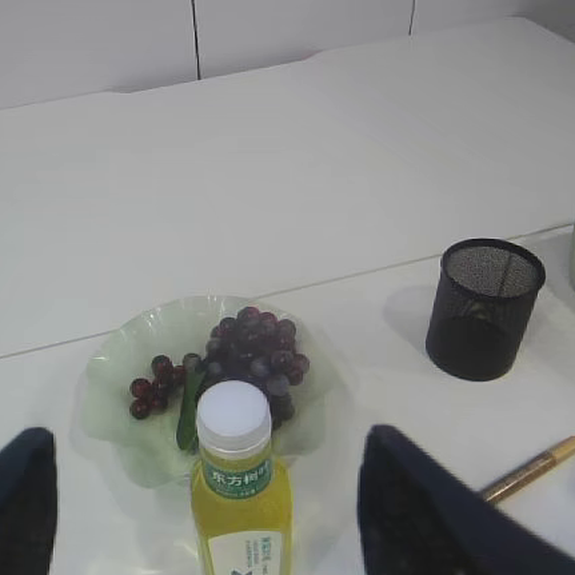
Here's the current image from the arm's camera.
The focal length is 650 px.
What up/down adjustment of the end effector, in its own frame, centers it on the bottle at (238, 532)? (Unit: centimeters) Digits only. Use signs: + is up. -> -18.9
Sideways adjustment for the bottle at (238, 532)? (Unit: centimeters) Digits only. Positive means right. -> +2.1
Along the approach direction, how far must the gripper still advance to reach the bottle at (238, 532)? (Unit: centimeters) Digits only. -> 20.6
